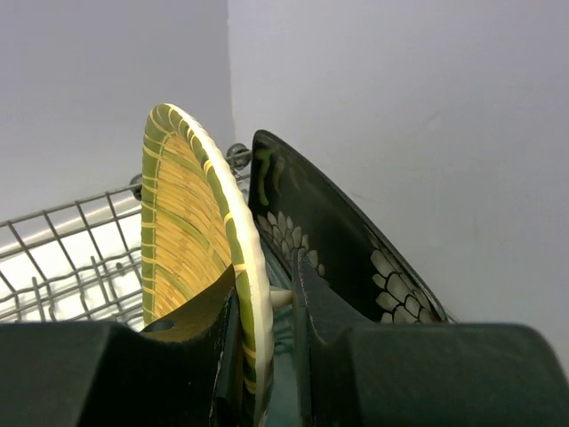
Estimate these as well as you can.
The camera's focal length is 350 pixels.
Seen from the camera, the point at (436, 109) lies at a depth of 0.31m.
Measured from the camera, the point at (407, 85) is 0.32m away.
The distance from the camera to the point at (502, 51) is 0.25m.
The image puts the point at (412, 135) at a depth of 0.33m.
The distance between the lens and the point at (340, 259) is 0.24m.
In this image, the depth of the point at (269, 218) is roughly 0.32m.
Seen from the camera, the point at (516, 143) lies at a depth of 0.27m.
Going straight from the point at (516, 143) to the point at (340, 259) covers 0.17m.
